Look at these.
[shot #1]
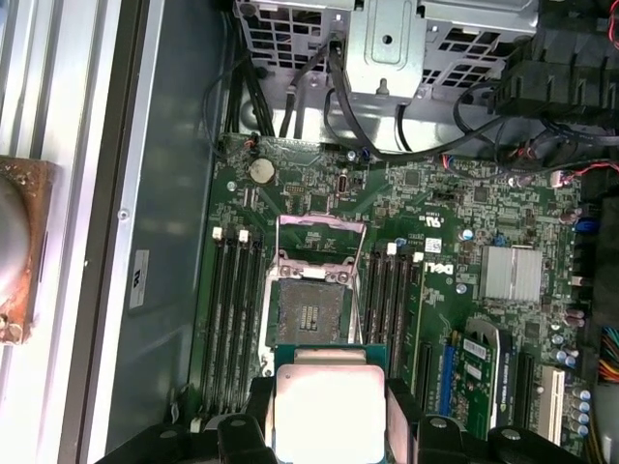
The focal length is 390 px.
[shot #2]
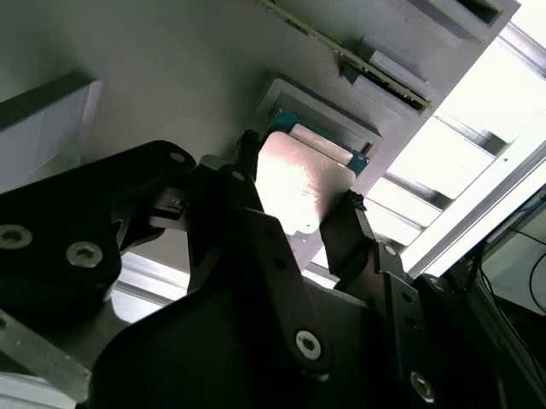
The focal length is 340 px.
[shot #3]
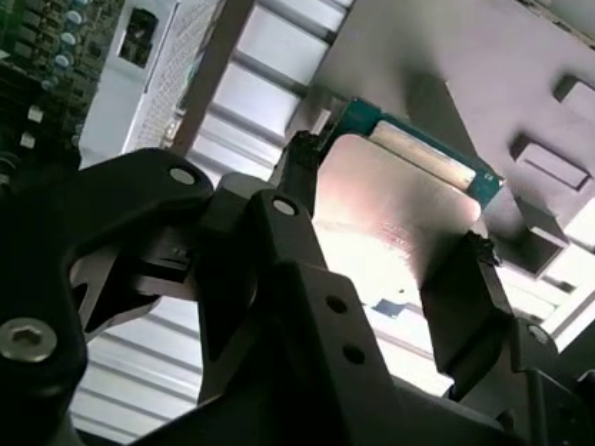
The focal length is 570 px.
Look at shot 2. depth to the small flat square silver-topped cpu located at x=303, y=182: 143 millimeters
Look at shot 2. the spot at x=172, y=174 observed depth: 99 millimeters
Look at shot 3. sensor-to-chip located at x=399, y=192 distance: 146 millimeters
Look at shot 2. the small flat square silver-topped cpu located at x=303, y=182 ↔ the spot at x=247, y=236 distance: 66 millimeters
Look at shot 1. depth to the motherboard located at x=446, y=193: 314 millimeters
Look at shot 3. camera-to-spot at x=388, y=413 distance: 70 millimeters
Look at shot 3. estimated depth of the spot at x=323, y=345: 75 millimeters
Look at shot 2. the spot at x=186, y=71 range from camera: 150 millimeters
